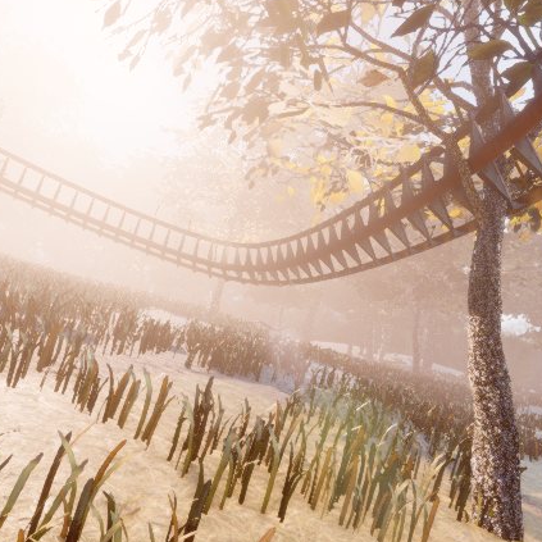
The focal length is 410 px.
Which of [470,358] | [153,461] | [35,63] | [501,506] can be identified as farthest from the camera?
[35,63]

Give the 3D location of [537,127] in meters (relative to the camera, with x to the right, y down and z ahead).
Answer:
(5.03, -2.70, 8.25)

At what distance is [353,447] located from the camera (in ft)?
20.3

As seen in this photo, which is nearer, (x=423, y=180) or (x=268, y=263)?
(x=423, y=180)

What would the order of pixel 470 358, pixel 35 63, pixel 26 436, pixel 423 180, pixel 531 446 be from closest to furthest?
1. pixel 26 436
2. pixel 470 358
3. pixel 423 180
4. pixel 531 446
5. pixel 35 63

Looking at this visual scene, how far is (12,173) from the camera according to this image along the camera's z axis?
186ft

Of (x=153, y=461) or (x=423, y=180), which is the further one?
(x=423, y=180)

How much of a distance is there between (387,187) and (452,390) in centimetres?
3010

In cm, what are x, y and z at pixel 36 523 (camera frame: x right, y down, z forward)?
(-203, 218, 332)

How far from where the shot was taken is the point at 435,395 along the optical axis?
32710 millimetres

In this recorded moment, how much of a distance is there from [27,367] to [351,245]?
10938 mm

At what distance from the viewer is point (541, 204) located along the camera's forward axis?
14.0 metres

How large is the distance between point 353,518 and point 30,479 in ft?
14.7

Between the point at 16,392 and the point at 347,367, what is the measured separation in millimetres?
28428

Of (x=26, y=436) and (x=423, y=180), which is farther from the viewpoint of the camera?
(x=423, y=180)

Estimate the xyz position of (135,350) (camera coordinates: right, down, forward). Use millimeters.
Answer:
(-4347, 2549, 12680)

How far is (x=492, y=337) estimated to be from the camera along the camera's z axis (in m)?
8.29

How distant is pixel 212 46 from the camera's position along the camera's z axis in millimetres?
7918

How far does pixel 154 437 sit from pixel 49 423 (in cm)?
164

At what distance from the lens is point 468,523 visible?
7400 millimetres

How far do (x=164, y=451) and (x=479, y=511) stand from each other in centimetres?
572

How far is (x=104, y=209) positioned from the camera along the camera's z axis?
74.2 metres

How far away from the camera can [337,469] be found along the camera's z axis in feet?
26.3
